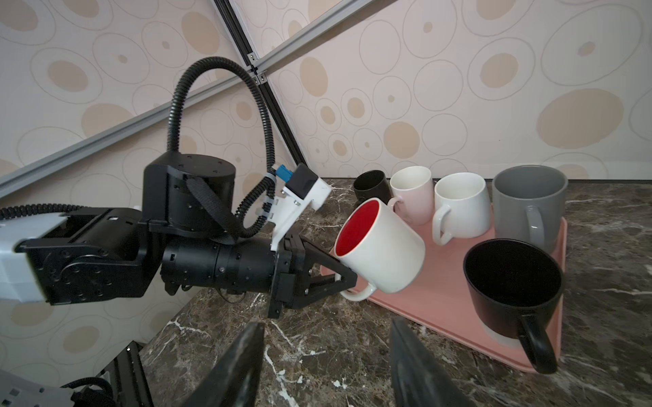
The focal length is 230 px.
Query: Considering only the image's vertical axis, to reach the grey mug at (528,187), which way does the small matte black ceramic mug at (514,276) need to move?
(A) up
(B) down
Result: A
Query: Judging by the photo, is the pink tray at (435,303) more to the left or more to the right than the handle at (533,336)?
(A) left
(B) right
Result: A
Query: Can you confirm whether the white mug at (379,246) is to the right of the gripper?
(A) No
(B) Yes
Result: B
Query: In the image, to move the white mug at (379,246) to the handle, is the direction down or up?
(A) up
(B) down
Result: B
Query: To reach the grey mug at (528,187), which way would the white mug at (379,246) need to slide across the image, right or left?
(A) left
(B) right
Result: B
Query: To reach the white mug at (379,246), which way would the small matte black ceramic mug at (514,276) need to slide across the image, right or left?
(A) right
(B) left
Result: B
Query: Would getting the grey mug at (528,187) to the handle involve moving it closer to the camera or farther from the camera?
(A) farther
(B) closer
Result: B
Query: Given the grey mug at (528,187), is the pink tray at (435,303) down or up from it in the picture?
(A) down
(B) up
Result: A
